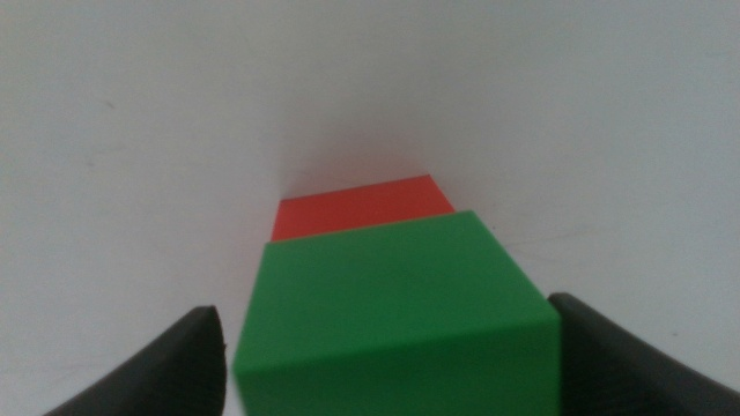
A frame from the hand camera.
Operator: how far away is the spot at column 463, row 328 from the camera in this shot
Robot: 0.089 m.
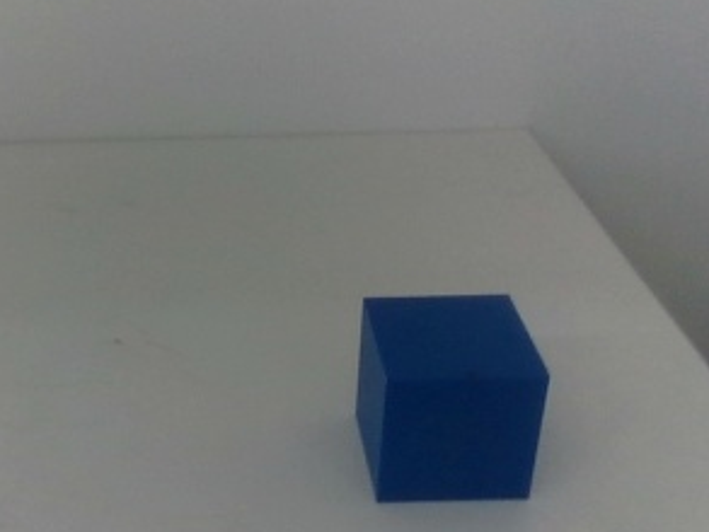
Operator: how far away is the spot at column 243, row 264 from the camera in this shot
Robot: 0.506 m.
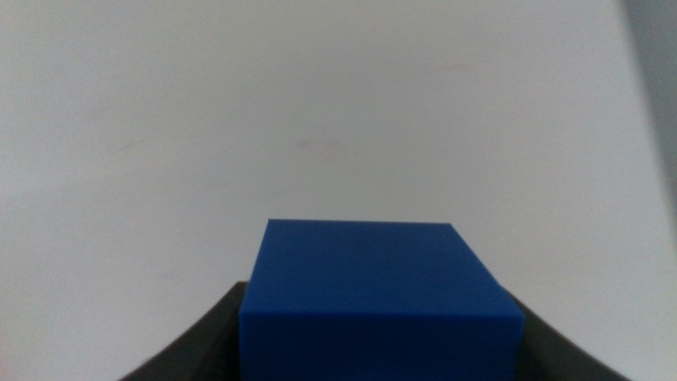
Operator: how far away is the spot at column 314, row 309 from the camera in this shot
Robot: 0.101 m.
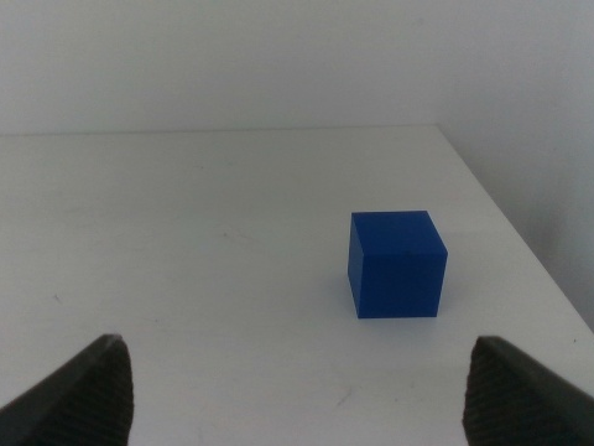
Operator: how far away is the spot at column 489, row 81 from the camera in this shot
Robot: 0.629 m.
